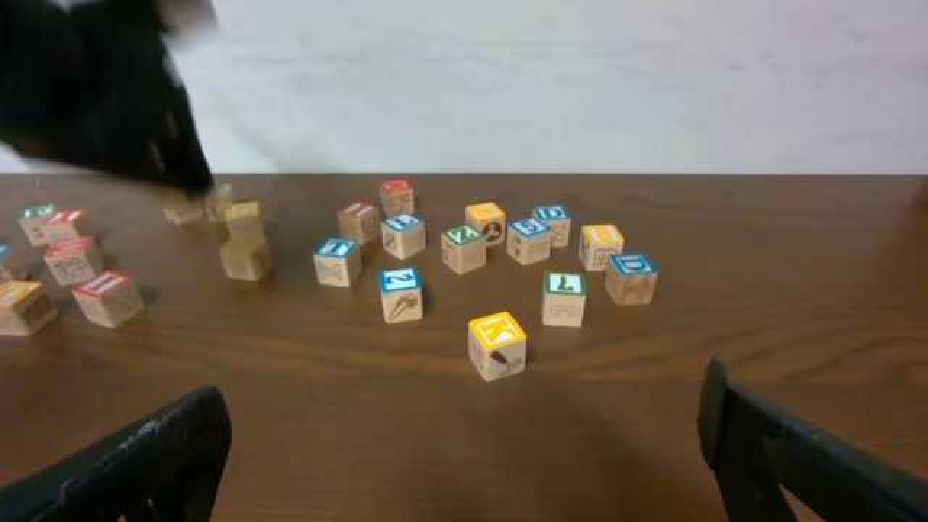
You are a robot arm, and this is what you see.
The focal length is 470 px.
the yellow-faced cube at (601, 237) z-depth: 41.6 cm
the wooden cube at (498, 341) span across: 4.0 cm
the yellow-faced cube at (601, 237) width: 3.7 cm
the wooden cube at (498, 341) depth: 30.3 cm
